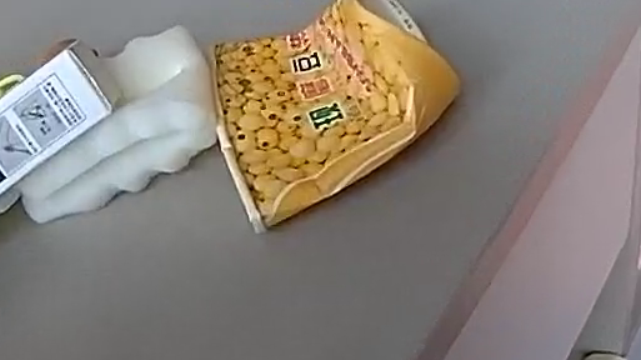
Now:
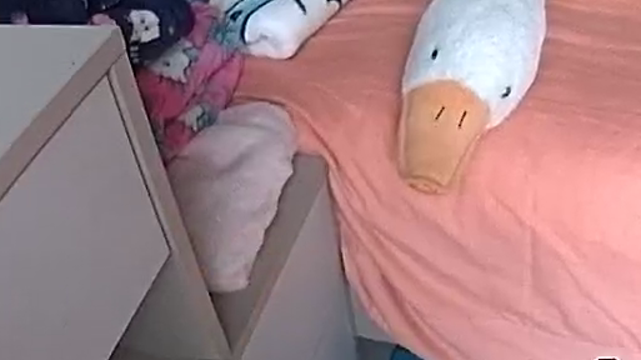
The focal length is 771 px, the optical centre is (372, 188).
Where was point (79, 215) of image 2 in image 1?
[600, 186]
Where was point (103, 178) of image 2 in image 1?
[620, 141]
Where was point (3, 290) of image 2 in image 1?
[535, 284]
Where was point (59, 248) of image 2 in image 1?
[579, 227]
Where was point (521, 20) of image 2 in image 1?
out of view
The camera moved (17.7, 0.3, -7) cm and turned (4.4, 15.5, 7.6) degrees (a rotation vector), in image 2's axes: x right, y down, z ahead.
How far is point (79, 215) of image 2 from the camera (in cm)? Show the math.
Match in image 1: (600, 186)
Lens distortion: too large to triangulate
Depth ≈ 41.7 cm
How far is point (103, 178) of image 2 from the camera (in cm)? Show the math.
Match in image 1: (620, 141)
Lens distortion: too large to triangulate
Depth ≈ 43.8 cm
